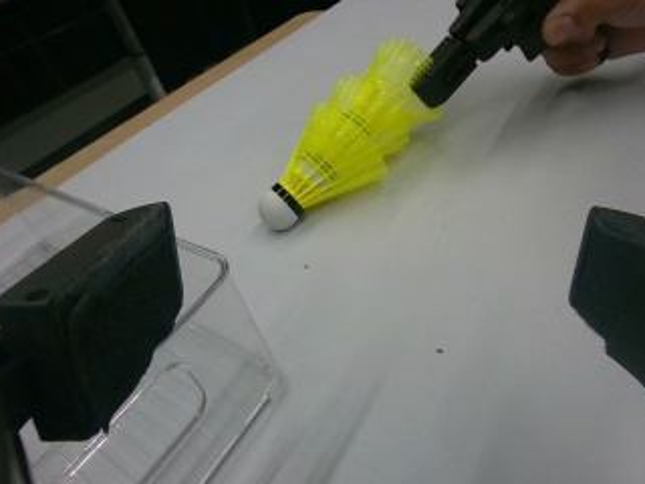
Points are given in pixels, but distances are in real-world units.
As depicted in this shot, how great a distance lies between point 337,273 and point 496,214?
0.330 feet

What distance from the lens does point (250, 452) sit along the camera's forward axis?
0.605 ft

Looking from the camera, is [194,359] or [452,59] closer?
[194,359]

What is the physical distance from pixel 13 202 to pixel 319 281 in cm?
21.6

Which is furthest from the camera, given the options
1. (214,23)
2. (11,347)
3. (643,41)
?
(214,23)

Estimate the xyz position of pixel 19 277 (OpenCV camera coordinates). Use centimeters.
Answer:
(-21.2, 2.5, 31.5)

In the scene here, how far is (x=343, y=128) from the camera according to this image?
283 mm

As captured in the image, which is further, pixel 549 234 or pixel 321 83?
pixel 321 83

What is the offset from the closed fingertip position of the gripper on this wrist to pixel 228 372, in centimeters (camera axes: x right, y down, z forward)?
(-5.2, 4.8, 6.1)

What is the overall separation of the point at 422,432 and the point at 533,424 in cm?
4.3

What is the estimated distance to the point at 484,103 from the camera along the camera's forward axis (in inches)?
13.96

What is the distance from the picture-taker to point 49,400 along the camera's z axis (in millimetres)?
69

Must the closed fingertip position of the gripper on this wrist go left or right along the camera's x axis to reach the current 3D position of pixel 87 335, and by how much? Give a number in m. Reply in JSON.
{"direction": "left", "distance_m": 0.052}

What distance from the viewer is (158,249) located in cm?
8.9

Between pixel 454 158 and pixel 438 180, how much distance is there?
28mm

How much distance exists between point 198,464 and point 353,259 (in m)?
0.13

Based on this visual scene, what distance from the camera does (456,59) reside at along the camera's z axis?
0.913ft

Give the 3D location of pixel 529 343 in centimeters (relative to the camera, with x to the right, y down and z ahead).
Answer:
(9.2, 4.5, 19.0)

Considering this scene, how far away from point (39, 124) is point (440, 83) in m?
1.75

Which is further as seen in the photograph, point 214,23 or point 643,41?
point 214,23

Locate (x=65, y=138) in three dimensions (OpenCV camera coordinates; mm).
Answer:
(-962, -390, 1683)

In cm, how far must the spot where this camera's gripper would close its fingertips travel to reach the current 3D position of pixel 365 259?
14.2

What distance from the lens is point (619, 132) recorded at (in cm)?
28.6

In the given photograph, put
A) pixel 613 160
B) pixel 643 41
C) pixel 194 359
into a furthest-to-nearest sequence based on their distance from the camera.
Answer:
pixel 643 41 → pixel 613 160 → pixel 194 359

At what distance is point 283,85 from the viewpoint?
1.571 ft

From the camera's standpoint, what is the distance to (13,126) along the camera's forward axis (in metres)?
1.56

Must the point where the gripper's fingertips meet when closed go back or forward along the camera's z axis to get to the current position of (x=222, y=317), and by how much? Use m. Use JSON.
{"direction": "forward", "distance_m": 0.047}
